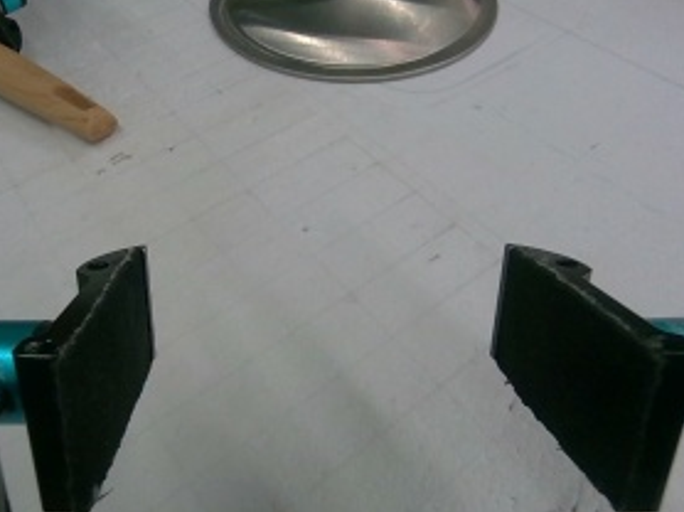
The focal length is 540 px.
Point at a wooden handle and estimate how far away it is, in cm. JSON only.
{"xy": [1, 70], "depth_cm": 23.1}
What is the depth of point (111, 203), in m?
0.20
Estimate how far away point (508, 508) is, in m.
0.13
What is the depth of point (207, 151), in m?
0.22
